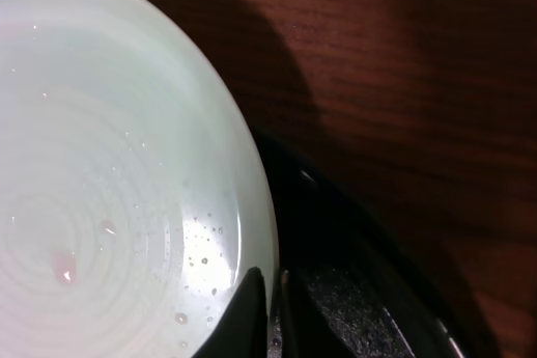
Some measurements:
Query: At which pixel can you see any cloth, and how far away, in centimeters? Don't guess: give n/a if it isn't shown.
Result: n/a
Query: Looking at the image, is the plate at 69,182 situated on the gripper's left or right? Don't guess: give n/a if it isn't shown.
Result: Easy: left.
